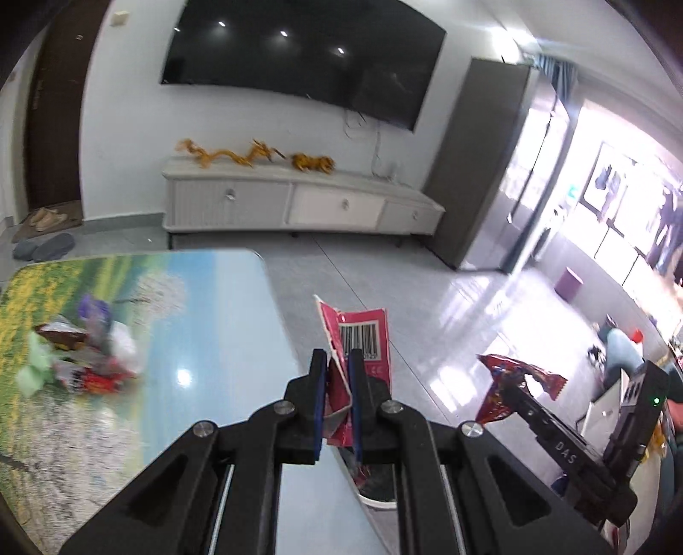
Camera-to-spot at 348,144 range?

around 148.7 cm

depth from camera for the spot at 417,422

around 6.9 cm

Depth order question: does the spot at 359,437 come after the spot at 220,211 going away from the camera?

no

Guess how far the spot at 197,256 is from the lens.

around 42.3 cm

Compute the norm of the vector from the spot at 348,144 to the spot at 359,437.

around 170.8 cm

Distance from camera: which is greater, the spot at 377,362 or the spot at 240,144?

the spot at 240,144

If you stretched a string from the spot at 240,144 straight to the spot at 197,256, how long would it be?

around 109.6 cm

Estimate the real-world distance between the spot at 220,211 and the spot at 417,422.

around 127.2 cm

